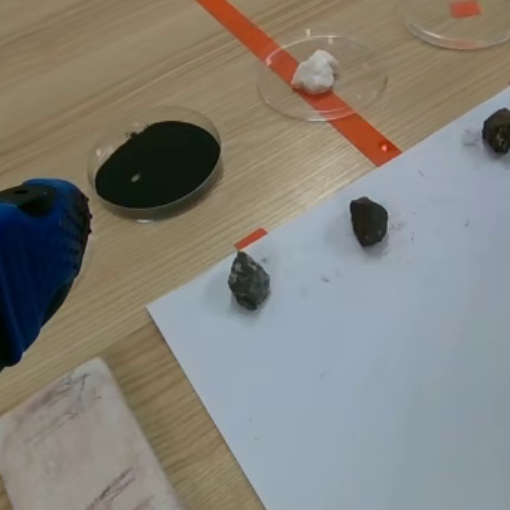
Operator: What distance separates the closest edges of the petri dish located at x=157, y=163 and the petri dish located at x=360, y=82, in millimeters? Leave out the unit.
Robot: 43
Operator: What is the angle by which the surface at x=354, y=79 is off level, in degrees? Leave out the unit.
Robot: 0
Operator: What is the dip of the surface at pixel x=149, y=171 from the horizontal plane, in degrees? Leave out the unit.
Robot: 3
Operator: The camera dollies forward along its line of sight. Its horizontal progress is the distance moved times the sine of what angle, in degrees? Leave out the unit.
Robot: 33
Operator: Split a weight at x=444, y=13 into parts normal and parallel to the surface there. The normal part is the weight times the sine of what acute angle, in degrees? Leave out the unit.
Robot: 90
